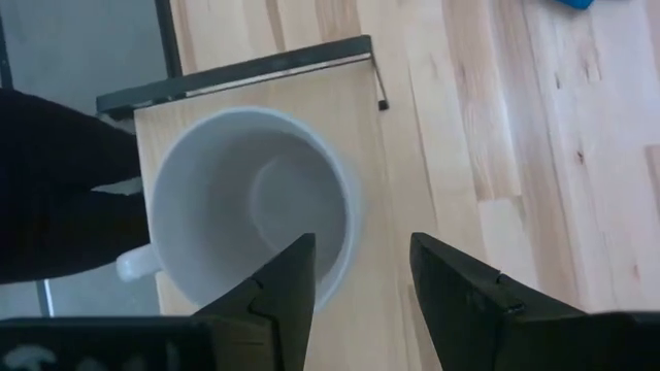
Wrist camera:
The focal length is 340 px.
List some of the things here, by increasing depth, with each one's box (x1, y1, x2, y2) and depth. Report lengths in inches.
1. white mug: [117, 107, 362, 310]; 8.7 in
2. light wooden board: [136, 62, 404, 371]; 9.2 in
3. black metal bar: [97, 35, 375, 117]; 9.2 in
4. light wooden board: [170, 0, 660, 371]; 13.4 in
5. black metal bar: [155, 0, 183, 78]; 16.7 in

